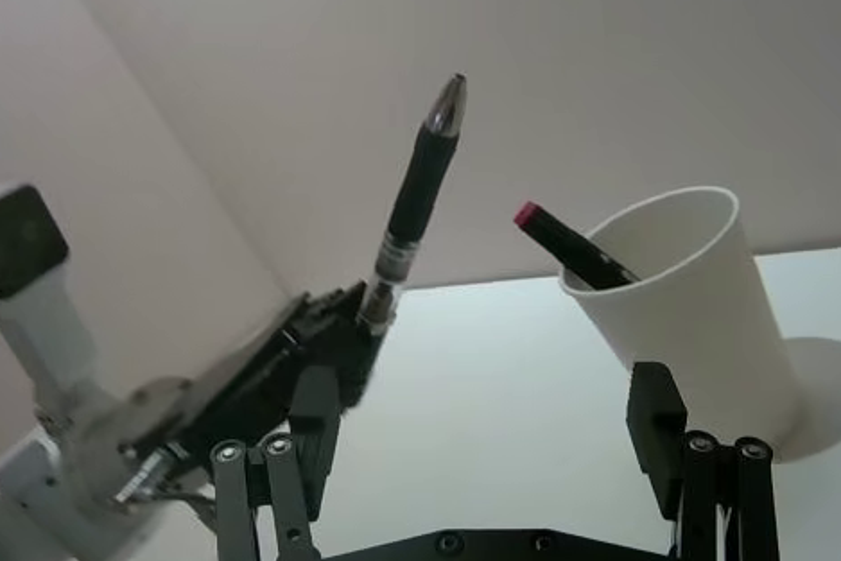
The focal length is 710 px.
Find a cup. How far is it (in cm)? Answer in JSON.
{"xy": [696, 314], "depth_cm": 29.7}
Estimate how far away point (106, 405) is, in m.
0.35
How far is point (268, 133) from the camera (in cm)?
85.8
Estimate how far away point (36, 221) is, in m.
0.31
